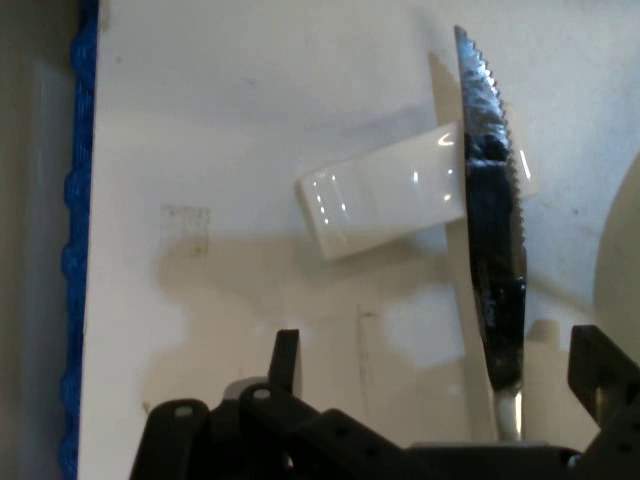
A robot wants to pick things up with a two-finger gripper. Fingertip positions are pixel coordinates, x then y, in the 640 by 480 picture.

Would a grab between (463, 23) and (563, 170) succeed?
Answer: No

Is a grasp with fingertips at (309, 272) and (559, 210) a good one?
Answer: Yes

